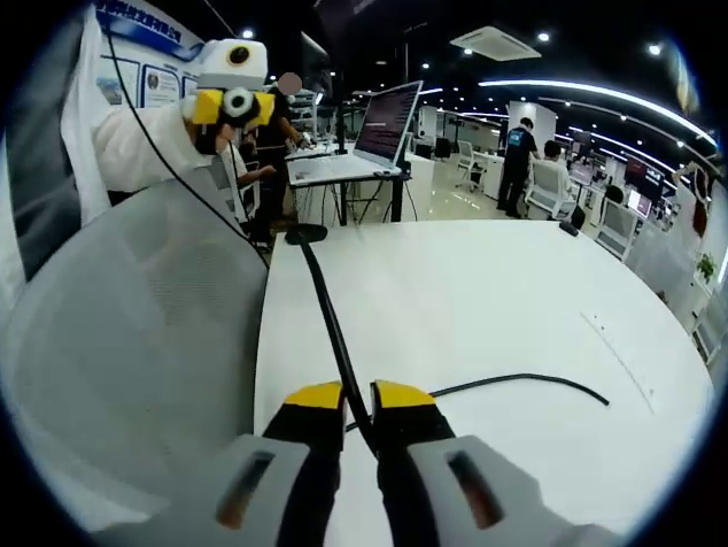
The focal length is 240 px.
### camera to the spot at column 203, row 448 distance pls
A rough figure will do. Tell me briefly.
Its depth is about 154 millimetres.

### By what amount is the spot at column 535, row 191 deeper than the spot at column 246, row 403? A rough figure will do. Tell me briefly.
It's 1867 millimetres farther away.

### the depth at the spot at column 216, row 400? A rough figure will do. Tell me briefly.
207 millimetres or so.

### Distance of the spot at column 500, row 179 from the lens? A rough figure will do. Tell me briefly.
About 3240 millimetres from the camera.

### Of the spot at column 472, row 133 and the spot at column 521, row 309, which sits deeper in the scene? Tell me briefly.
It would be the spot at column 472, row 133.

